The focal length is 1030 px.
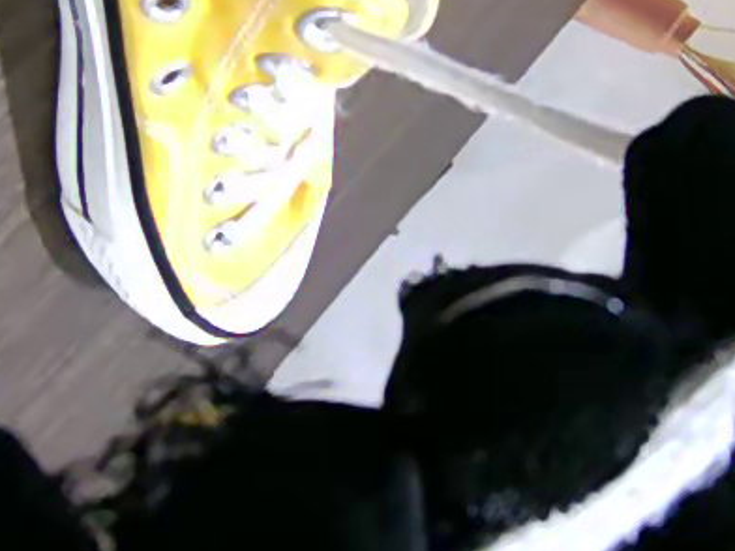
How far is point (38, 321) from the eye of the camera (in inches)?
11.82

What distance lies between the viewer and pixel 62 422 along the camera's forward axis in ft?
1.178

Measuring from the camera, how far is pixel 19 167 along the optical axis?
24.6cm

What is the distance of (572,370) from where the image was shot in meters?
0.080
